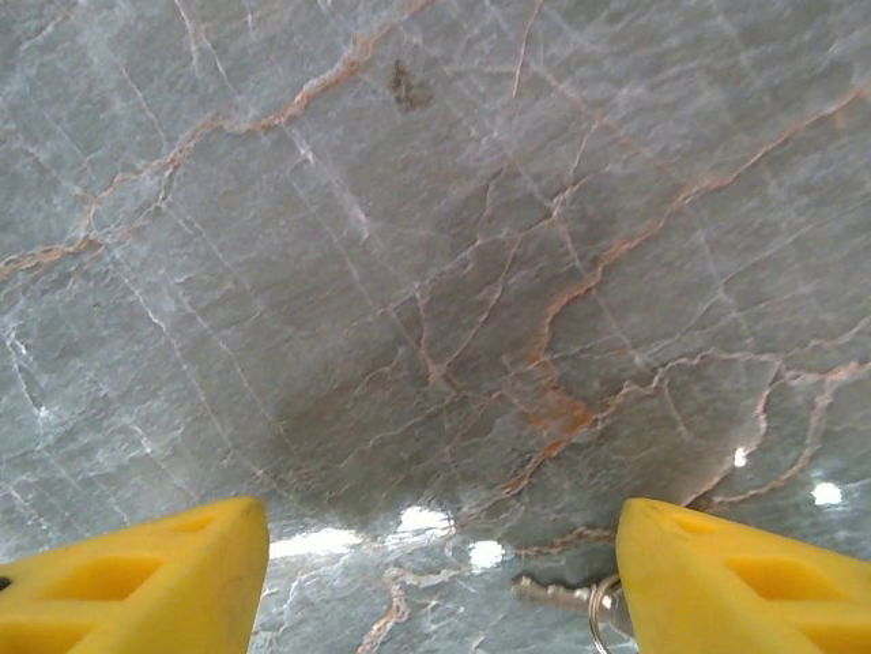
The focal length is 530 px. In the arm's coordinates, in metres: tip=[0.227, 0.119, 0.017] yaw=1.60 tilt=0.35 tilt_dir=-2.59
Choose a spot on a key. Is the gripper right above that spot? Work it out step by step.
Key: pixel (551, 590)
Going straight down, the gripper lands at: (448, 508)
Error right in the picture ≈ 0.020 m
Error up in the picture ≈ -0.015 m
Picture right, in the arm's axes = (cos(yaw), sin(yaw)) = (cos(1.60), sin(1.60)) = (-0.029, 1.000)
Picture up, in the arm's axes = (-sin(yaw), cos(yaw)) = (-1.000, -0.029)
Move = error right * picture right + error up * picture up = 0.020 * (-0.029, 1.000) + (-0.015) * (-1.000, -0.029) = (0.014, 0.020) m
New position = tip + move = (0.227, 0.119) + (0.014, 0.020) = (0.241, 0.139) m
Distance to move = sqrt(0.014^2 + 0.020^2) = 0.024 m
Lined up (within 0.02 m)? 0.024 >= 0.02, so no
